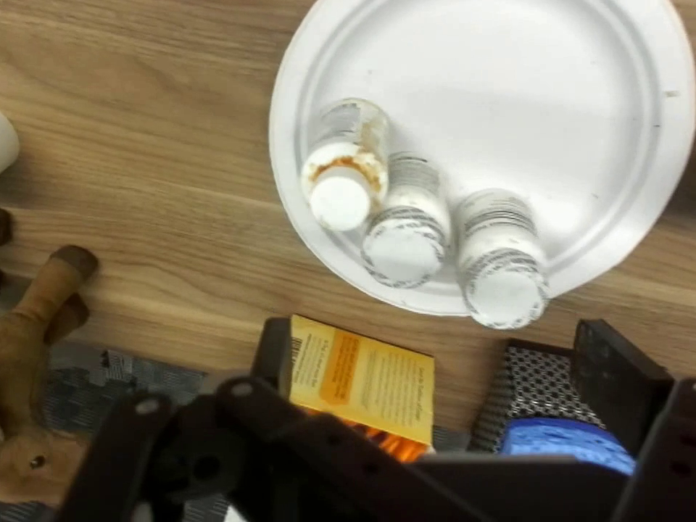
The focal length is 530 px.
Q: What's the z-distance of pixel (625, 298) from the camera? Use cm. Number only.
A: 34.6
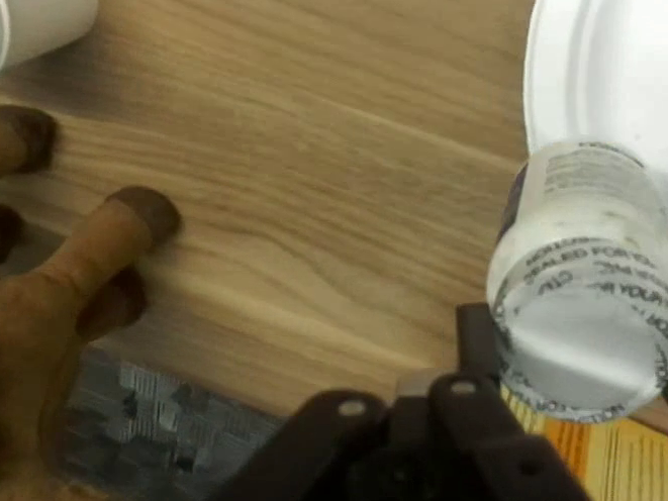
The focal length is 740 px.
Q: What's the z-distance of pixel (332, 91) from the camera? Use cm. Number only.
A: 30.6
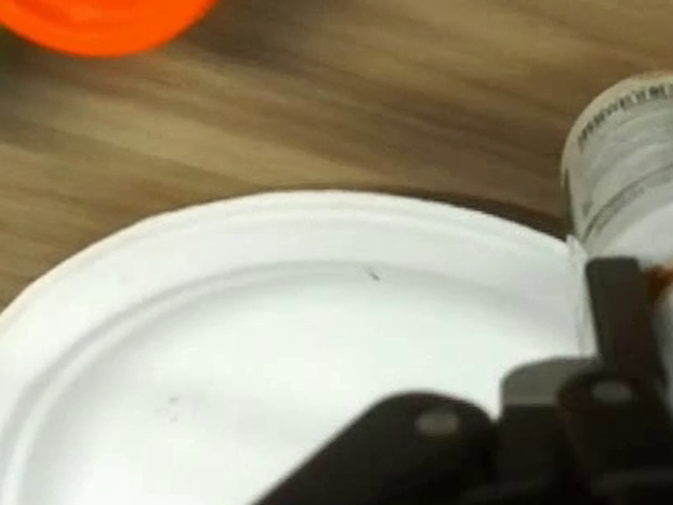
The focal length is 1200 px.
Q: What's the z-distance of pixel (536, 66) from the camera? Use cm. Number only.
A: 25.7
